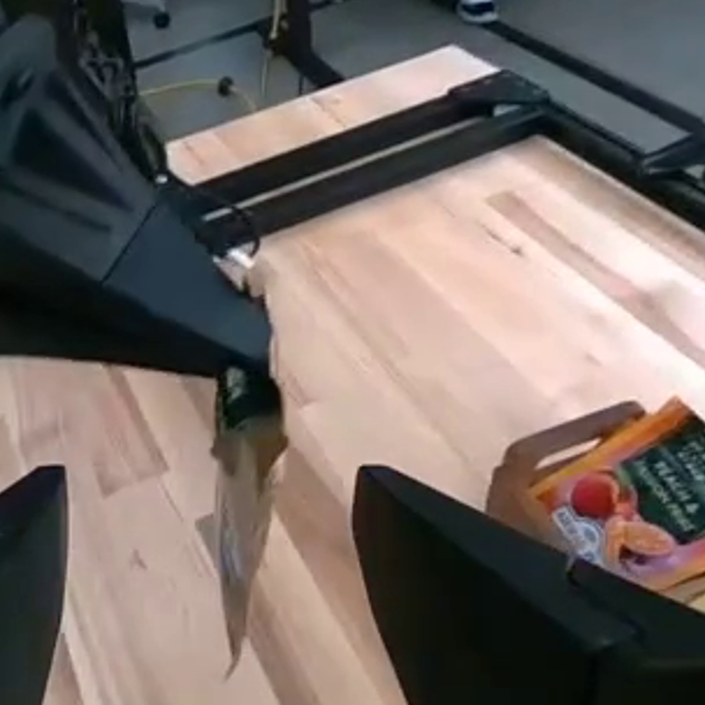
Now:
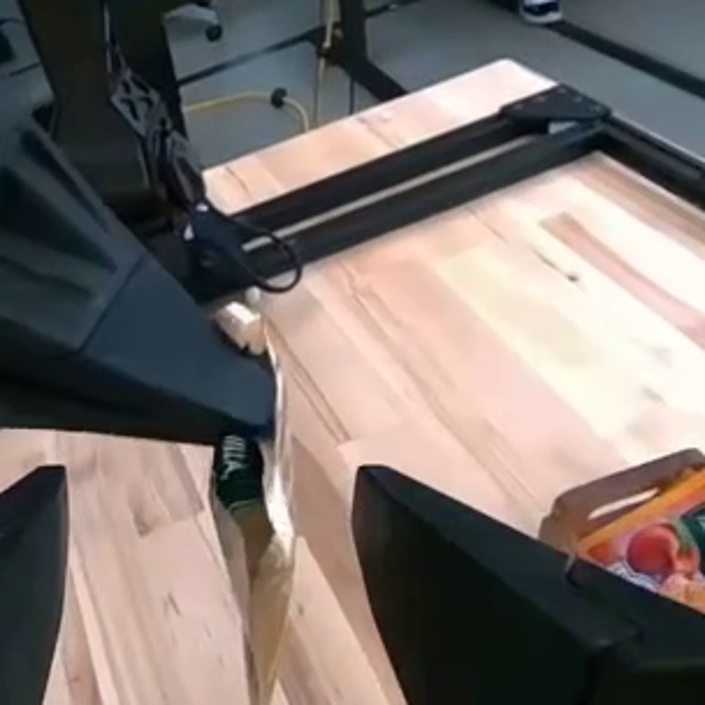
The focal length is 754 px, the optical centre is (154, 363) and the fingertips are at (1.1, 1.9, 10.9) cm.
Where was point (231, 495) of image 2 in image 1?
[238, 415]
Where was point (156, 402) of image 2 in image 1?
[164, 332]
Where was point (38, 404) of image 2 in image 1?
[49, 332]
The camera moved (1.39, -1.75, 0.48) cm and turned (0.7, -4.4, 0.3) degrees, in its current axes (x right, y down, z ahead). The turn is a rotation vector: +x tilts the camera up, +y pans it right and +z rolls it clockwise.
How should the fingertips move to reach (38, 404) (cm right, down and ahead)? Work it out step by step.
In image 1: (49, 332)
Lens distortion: small
Corrected for the turn = (49, 332) rotated by (-0.7, 4.4, -0.3) degrees = (107, 342)
Parallax in x = 107 - 38 = 69 px
Pixels from centre = 107 - 154 = -47 px
Depth = (focal length · move right - pixels from centre · move ahead) / parallax = (754 · 1.39 - (-47) · 0.48) / 69 = (1048.06 - (-22.56)) / 69 = 1070.62 / 69 = 15.5 cm
Right of the camera = (x - centre x) · depth / focal length = (38 - 154) · 15.5 / 754 = -2.4 cm
Down from the camera = (y - centre y) · depth / focal length = (404 - 363) · 15.5 / 754 = 0.8 cm
From the fingertips = (right, down, depth) - fingertips = (-2.4, 0.8, 15.5) - (1.1, 1.9, 10.9) = (-3.5, -1.1, 4.6) cm
Between the fingers? no
